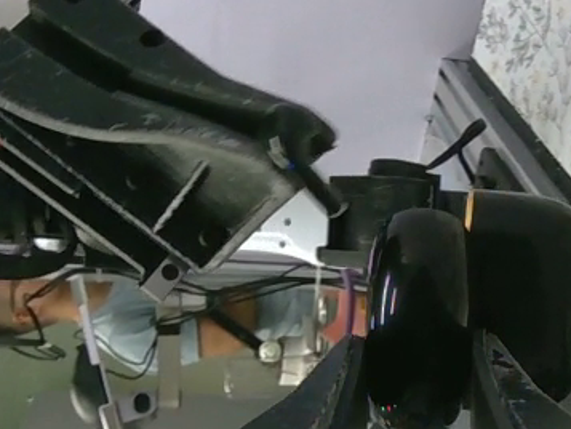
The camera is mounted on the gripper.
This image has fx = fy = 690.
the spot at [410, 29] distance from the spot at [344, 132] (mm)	143
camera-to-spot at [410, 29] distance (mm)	775
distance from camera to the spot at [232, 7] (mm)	762
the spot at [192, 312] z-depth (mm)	921
